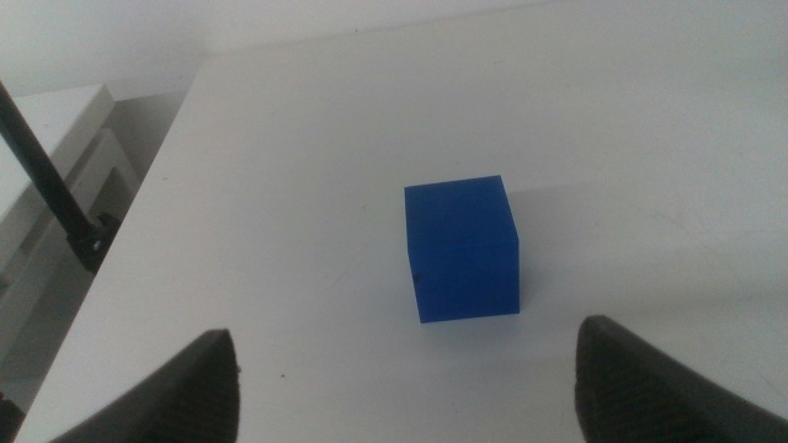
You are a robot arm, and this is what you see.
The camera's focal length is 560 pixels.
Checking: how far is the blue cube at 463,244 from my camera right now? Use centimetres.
Roughly 23 cm.
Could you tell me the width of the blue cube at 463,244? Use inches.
Maybe 2 in.
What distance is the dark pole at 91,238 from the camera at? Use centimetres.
44 cm or so.
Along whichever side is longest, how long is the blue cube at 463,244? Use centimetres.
My estimate is 6 cm.
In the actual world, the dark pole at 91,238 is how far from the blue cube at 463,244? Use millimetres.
roughly 340 mm
